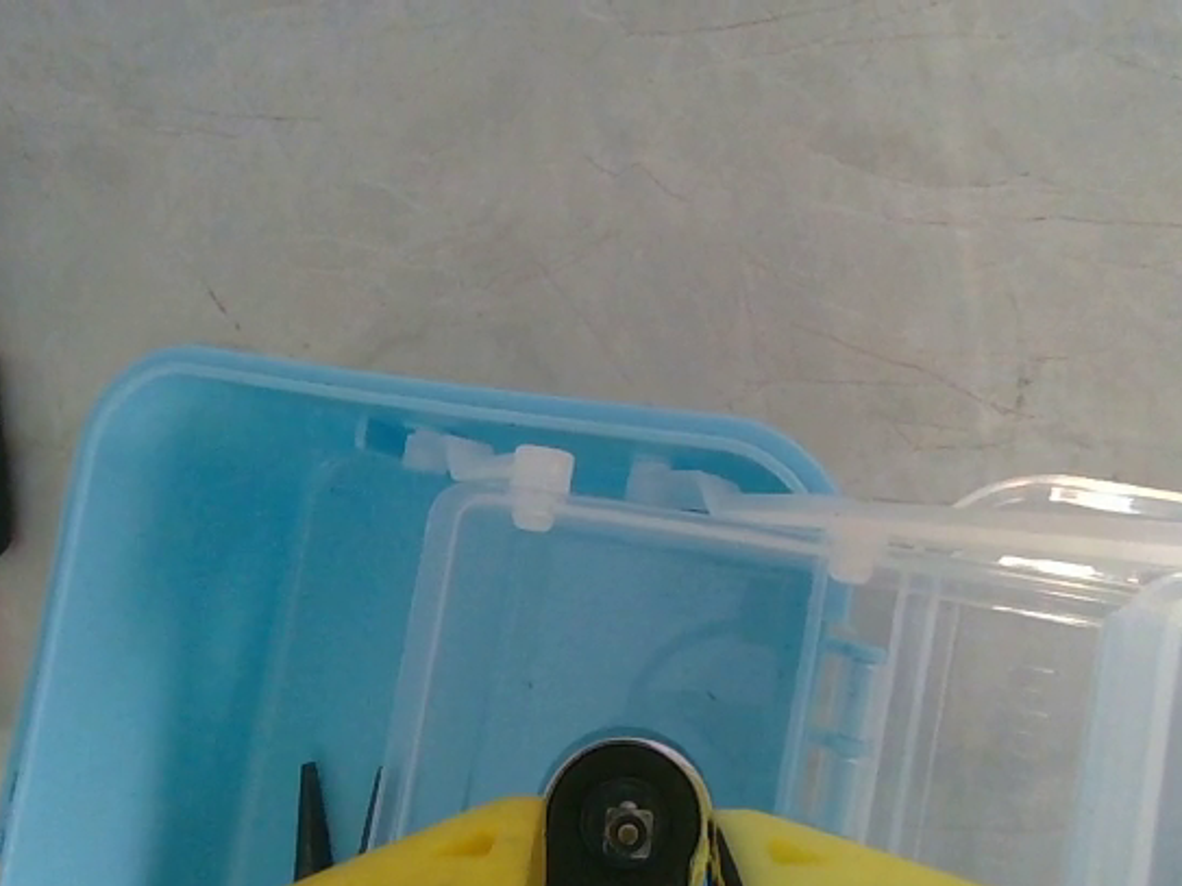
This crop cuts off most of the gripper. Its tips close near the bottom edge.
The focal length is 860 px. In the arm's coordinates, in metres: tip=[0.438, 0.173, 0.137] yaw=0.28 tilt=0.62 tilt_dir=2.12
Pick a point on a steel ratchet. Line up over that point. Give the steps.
Steel ratchet: at (630, 817)
Spot straight below the gripper: (646, 835)
Offset right in the image: about -0.001 m
Offset up in the image: about 0.002 m
Image right, in the arm's axes = (cos(yaw), sin(yaw)) = (cos(0.28), sin(0.28)) = (0.961, 0.276)
Image up, in the arm's axes = (-sin(yaw), cos(yaw)) = (-0.276, 0.961)
Move = offset right * image right + offset up * image up = -0.001 * (0.961, 0.276) + 0.002 * (-0.276, 0.961) = (-0.002, 0.002) m
Target = tip + move = (0.438, 0.173) + (-0.002, 0.002) = (0.436, 0.175) m
Length of the move = sqrt((-0.002)^2 + 0.002^2) = 0.003 m
Lined up before the move (within 0.02 m)? 0.003 < 0.02, so yes
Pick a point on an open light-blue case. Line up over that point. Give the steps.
Open light-blue case: at (199, 588)
Spot straight below the gripper: (646, 835)
Offset right in the image: about -0.124 m
Offset up in the image: about 0.036 m
Image right, in the arm's axes = (cos(yaw), sin(yaw)) = (cos(0.28), sin(0.28)) = (0.961, 0.276)
Image up, in the arm's axes = (-sin(yaw), cos(yaw)) = (-0.276, 0.961)
Move = offset right * image right + offset up * image up = -0.124 * (0.961, 0.276) + 0.036 * (-0.276, 0.961) = (-0.129, 0.000) m
Target = tip + move = (0.438, 0.173) + (-0.129, 0.000) = (0.309, 0.173) m
Length of the move = sqrt((-0.129)^2 + 0.000^2) = 0.129 m
Lined up before the move (within 0.02 m)? 0.129 >= 0.02, so no
